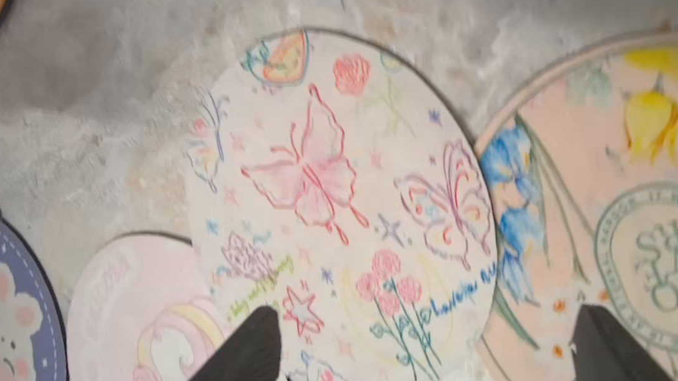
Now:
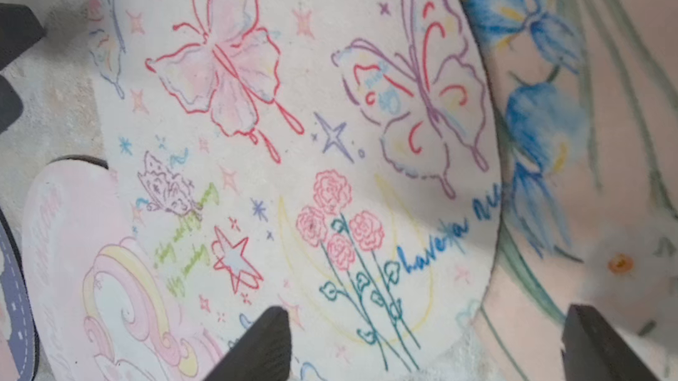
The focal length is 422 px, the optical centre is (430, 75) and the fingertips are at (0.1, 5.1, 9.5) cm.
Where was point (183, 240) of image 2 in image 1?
[257, 298]
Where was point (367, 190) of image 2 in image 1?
[412, 264]
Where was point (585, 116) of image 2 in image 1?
[542, 227]
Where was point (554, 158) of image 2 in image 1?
[526, 249]
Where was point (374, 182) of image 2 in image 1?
[417, 259]
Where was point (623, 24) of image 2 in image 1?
[560, 183]
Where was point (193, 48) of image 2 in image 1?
[286, 165]
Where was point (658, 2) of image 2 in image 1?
[576, 176]
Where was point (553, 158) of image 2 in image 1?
[525, 249]
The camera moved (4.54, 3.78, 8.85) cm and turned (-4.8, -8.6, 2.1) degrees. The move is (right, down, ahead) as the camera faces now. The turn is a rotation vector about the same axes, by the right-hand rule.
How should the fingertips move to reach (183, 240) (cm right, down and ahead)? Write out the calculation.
Same point in image 1: (257, 298)
Lens distortion: small
Corrected for the turn = (257, 298) rotated by (4.8, 8.6, -2.1) degrees = (339, 250)
Shift in x = 339 - 183 = 156 px
Pixels from centre = 339 - 430 = -91 px
Depth = (focal length · move right - pixels from centre · move ahead) / shift = (422 · 4.54 - (-91) · 8.85) / 156 = (1915.88 - (-805.35)) / 156 = 2721.23 / 156 = 17.4 cm
Right of the camera ≈ -10.2 cm
Down from the camera ≈ 6.4 cm
From the fingertips = (right, down, depth) - fingertips = (-10.2, 6.4, 17.4) - (0.1, 5.1, 9.5) = (-10.3, 1.3, 7.9) cm
Between the fingers? no
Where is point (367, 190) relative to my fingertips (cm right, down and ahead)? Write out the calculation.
Same point in image 1: (412, 264)
Lens distortion: small
Corrected for the turn = (412, 264) rotated by (4.8, 8.6, -2.1) degrees = (481, 223)
Shift in x = 481 - 367 = 114 px
Pixels from centre = 481 - 430 = 51 px
Depth = (focal length · move right - pixels from centre · move ahead) / shift = (422 · 4.54 - 51 · 8.85) / 114 = (1915.88 - 451.35) / 114 = 1464.53 / 114 = 12.8 cm
Right of the camera ≈ -2.0 cm
Down from the camera ≈ 3.3 cm
From the fingertips = (right, down, depth) - fingertips = (-2.0, 3.3, 12.8) - (0.1, 5.1, 9.5) = (-2.1, -1.8, 3.3) cm
Between the fingers? no
